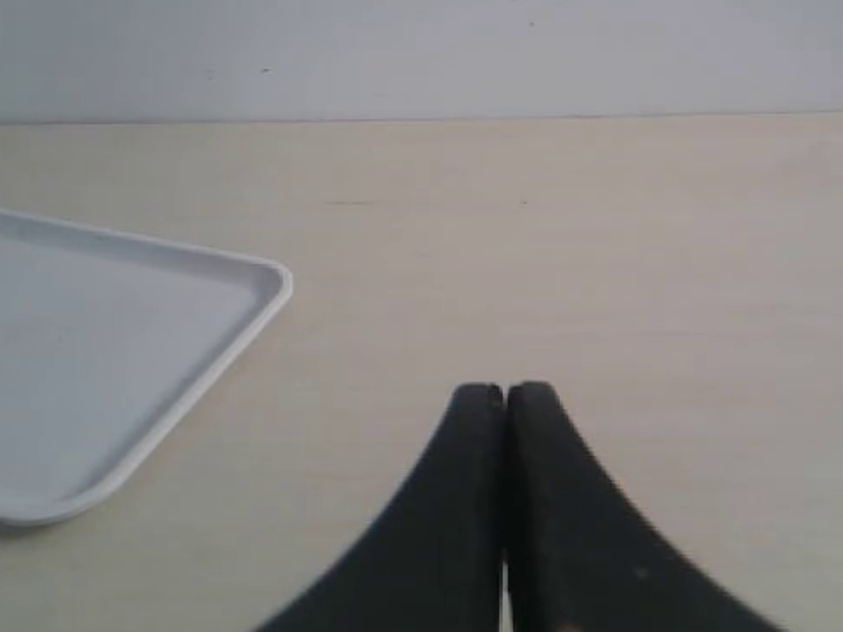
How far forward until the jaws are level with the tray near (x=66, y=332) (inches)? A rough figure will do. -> 12 inches.
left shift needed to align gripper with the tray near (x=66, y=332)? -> yes
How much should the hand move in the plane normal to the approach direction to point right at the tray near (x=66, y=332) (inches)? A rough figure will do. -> Left: 9 inches, then down: 6 inches.
